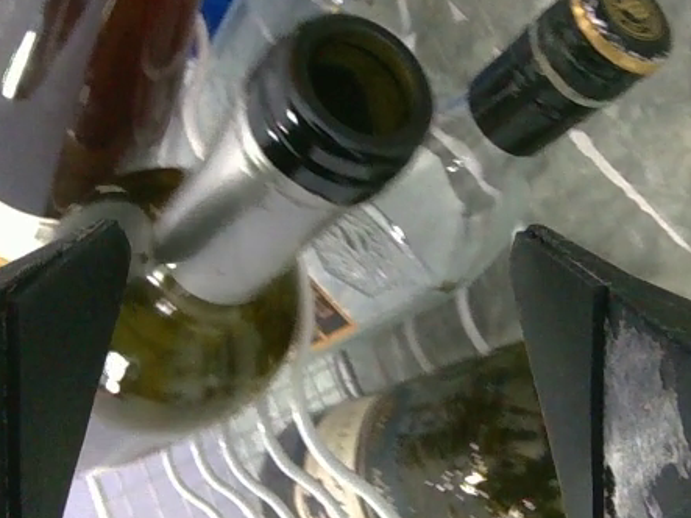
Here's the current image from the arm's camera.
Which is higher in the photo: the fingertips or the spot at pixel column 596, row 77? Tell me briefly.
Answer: In the photo, the spot at pixel column 596, row 77 appears higher than the fingertips.
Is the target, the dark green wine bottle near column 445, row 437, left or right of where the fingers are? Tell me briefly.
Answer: The dark green wine bottle near column 445, row 437? right.
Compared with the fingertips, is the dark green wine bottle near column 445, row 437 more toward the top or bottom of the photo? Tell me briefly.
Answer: The dark green wine bottle near column 445, row 437 is nearer the bottom of the photo than the fingertips.
